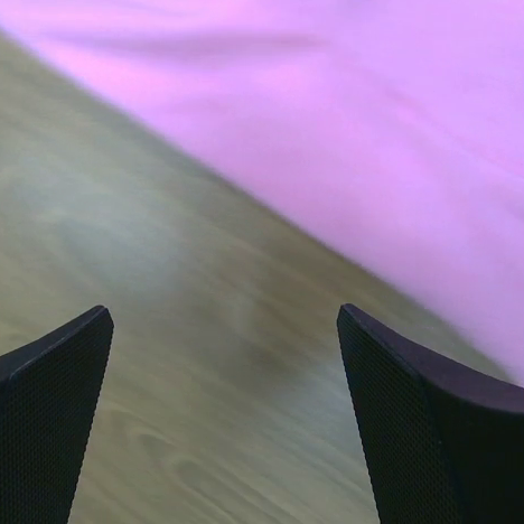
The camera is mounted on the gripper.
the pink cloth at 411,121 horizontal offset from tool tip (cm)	7.5 right
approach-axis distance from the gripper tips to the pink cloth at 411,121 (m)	0.075
